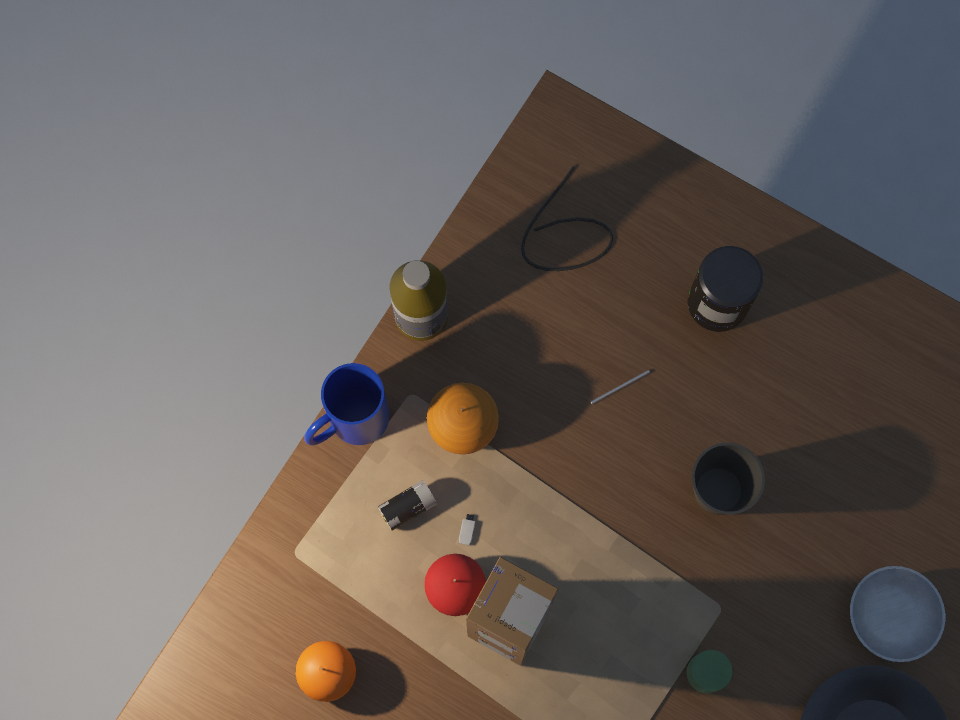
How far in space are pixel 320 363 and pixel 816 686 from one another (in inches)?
40.71

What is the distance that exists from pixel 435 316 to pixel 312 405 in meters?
0.720

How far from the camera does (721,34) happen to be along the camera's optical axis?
8.750 ft

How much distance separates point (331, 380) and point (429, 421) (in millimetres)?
123

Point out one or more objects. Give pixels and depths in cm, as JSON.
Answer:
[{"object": "bowl", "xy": [897, 614], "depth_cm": 180.6}, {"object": "cup", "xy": [727, 479], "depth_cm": 184.8}]

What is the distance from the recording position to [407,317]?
1810 millimetres

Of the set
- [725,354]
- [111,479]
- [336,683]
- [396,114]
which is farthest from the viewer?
[396,114]

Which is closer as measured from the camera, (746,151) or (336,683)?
(336,683)

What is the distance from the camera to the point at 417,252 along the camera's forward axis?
256.4cm

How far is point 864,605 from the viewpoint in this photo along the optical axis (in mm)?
1807

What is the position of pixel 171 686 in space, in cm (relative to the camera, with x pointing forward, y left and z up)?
(178.9, 35.2, -37.2)

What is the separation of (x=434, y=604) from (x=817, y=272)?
2.035 ft

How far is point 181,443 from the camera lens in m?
2.480

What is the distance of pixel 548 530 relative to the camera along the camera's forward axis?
1.834 meters

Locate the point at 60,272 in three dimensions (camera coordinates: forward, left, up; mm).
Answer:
(2555, 683, 142)

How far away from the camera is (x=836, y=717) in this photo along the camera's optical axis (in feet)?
5.827

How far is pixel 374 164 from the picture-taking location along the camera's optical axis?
102.54 inches

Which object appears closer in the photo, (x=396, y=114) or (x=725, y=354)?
(x=725, y=354)
